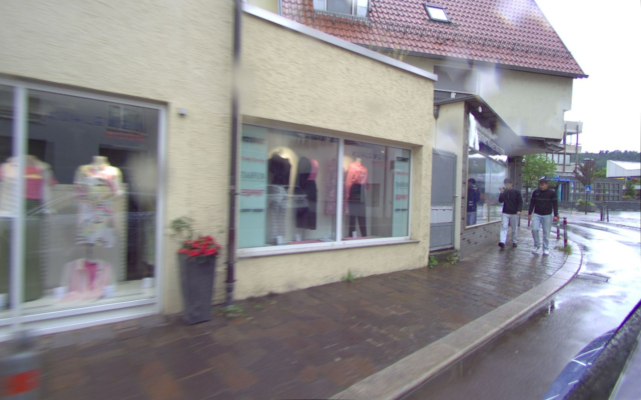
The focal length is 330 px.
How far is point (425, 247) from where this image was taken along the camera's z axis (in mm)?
6445

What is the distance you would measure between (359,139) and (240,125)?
211 centimetres

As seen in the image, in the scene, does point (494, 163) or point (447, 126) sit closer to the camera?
point (447, 126)

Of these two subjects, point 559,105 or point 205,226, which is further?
point 559,105

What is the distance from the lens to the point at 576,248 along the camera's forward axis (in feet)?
29.8

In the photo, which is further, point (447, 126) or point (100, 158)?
point (447, 126)

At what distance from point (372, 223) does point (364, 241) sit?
58.9 inches

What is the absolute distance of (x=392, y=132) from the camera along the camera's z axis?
588cm

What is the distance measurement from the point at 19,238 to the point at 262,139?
2816mm

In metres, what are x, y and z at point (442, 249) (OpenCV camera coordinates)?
(2.69, 1.09, 7.07)

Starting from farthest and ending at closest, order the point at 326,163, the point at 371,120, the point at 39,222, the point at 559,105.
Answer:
the point at 559,105 → the point at 326,163 → the point at 371,120 → the point at 39,222

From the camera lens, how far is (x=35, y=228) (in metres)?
3.55

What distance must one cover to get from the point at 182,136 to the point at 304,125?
1801 mm

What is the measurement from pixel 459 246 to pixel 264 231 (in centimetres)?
480

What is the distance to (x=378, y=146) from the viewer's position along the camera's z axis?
714cm

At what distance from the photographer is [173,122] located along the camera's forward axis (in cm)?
382

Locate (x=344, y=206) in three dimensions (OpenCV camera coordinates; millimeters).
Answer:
(511, 186, 6077)

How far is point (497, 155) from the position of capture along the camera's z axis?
1007 cm

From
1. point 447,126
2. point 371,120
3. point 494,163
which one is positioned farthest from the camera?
point 494,163

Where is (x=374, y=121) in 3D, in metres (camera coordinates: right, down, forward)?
(0.99, -1.22, 5.63)

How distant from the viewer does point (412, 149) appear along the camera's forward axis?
652 centimetres

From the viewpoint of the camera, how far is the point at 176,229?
3.69 m

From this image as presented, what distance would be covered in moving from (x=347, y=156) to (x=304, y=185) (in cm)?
136
